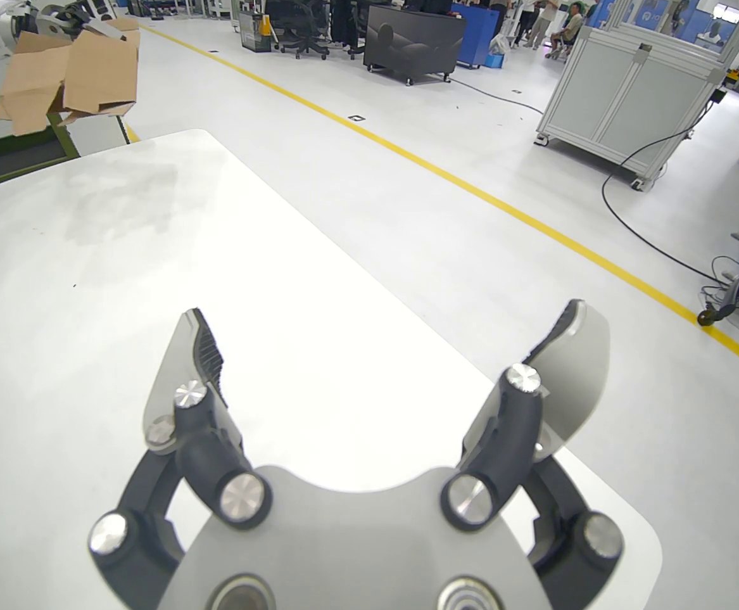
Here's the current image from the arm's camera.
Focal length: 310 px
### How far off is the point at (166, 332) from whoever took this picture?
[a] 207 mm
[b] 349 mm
b

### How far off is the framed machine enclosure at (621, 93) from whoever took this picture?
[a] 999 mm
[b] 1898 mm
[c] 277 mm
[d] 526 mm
b

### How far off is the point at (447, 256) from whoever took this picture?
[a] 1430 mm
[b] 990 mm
a

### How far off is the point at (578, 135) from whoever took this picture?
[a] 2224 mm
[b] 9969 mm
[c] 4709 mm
a

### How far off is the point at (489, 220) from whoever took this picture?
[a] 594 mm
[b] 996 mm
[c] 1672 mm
c

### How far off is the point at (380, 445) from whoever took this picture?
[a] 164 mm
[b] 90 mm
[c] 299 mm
c

